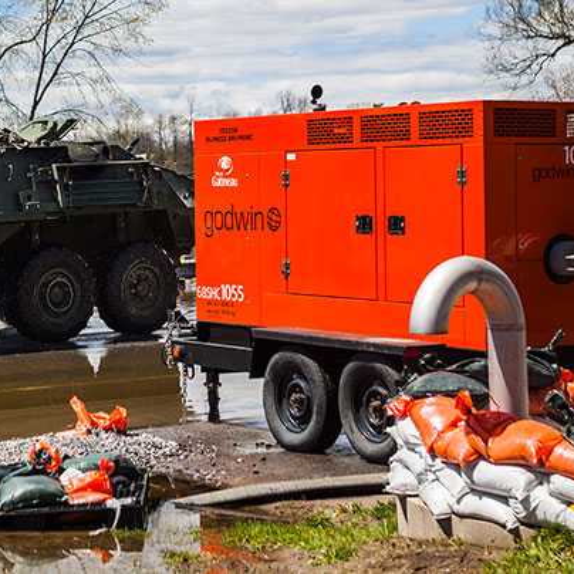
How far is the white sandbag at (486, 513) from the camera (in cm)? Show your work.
Opposite edges: (452, 505), (520, 523)
Real span ≈ 31.9 cm
Span in the image = √((520 - 452)² + (523 - 505)²) = 70 px
Focal length ≈ 1510 px
Distance from the camera = focal length × real span / span in the image = 1510 × 31.9 / 70 = 688.1 cm
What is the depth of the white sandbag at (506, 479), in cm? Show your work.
Opposite edges: (461, 469), (541, 483)
Real span ≈ 36.8 cm
Span in the image = √((541 - 461)² + (483 - 469)²) = 81 px
Distance from the camera = focal length × real span / span in the image = 1510 × 36.8 / 81 = 686.0 cm
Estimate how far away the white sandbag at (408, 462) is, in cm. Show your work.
Opposite edges: (395, 453), (426, 476)
Real span ≈ 18.7 cm
Span in the image = √((426 - 395)² + (476 - 453)²) = 39 px
Distance from the camera = focal length × real span / span in the image = 1510 × 18.7 / 39 = 724.0 cm
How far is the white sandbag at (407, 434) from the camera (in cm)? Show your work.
Opposite edges: (396, 419), (420, 451)
Real span ≈ 19.9 cm
Span in the image = √((420 - 396)² + (451 - 419)²) = 40 px
Distance from the camera = focal length × real span / span in the image = 1510 × 19.9 / 40 = 751.2 cm
